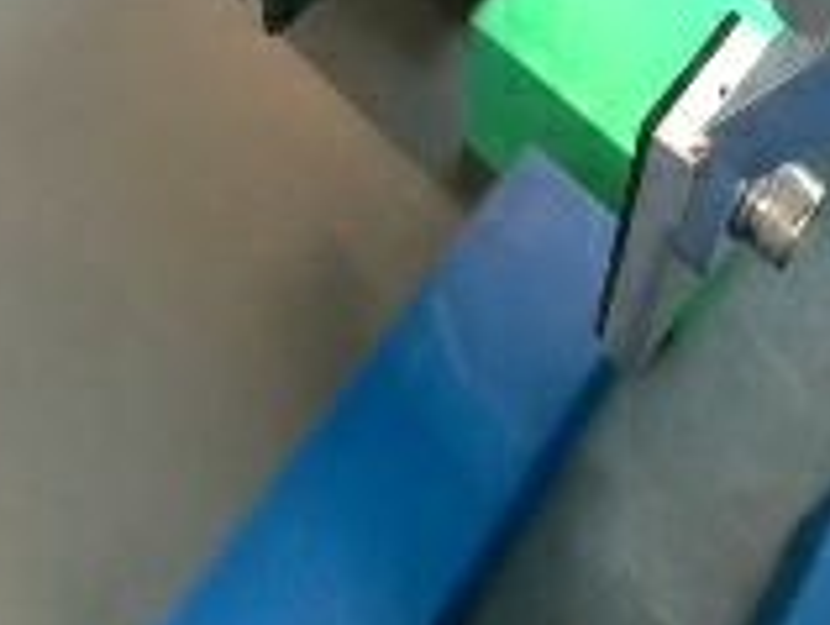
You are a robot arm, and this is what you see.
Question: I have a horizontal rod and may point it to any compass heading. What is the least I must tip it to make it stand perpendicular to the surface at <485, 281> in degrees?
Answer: ~89°

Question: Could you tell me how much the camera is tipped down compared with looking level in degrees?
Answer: ~60°

